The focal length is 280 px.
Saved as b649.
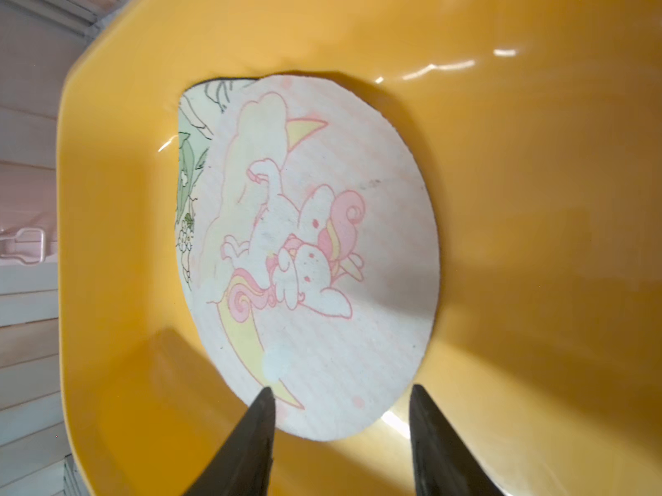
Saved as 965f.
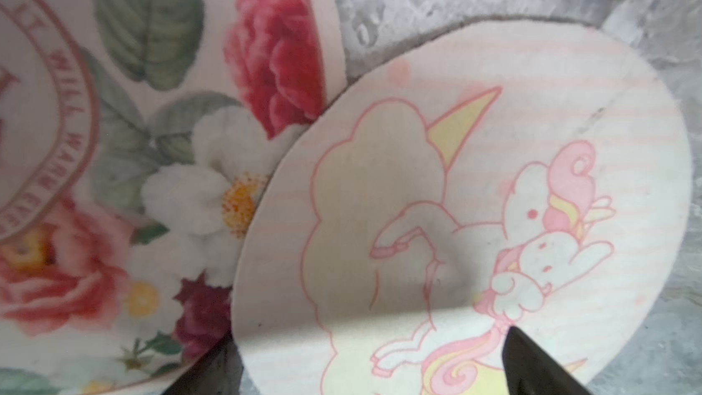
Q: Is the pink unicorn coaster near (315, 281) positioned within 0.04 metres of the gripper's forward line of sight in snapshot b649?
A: yes
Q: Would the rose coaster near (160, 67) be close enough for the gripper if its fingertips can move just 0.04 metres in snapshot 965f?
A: no
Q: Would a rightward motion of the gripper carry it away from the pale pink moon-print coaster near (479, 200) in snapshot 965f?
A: no
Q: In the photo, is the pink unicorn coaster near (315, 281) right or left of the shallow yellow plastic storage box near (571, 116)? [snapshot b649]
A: left
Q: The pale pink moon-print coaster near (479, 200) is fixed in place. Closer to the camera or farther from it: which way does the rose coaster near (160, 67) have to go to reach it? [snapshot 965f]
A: farther
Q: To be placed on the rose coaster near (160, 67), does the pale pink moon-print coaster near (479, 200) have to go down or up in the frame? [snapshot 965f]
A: up
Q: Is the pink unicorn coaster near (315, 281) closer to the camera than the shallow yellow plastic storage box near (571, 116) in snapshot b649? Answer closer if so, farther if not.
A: farther
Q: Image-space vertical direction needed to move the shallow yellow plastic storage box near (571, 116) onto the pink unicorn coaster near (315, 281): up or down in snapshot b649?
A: down
